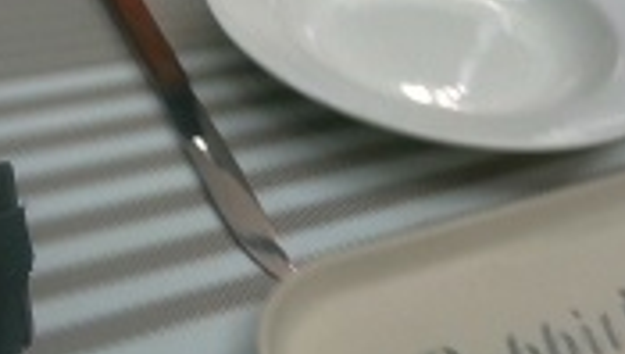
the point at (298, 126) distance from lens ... 30.5 cm
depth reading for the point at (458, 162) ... 30.0 cm
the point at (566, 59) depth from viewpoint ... 34.9 cm
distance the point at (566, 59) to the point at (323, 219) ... 15.3 cm
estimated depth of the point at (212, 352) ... 22.5 cm
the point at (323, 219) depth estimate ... 27.0 cm
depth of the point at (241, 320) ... 23.4 cm
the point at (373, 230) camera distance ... 26.9 cm
